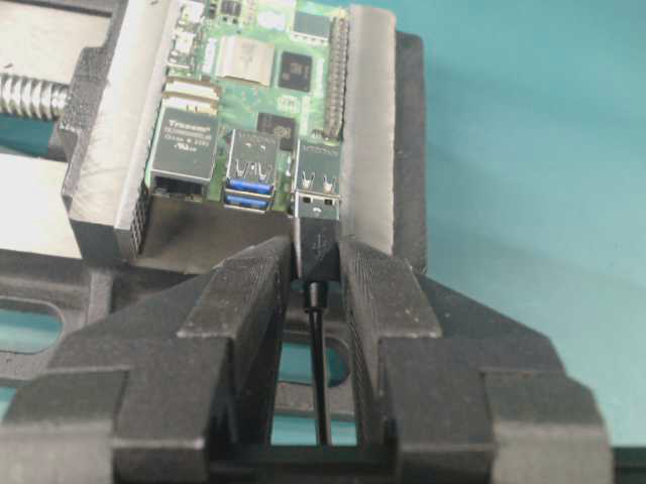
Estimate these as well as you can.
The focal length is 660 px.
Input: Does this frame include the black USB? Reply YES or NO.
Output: YES
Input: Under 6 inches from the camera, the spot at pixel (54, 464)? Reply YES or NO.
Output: YES
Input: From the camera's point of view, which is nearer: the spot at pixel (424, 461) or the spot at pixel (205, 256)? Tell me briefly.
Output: It's the spot at pixel (424, 461).
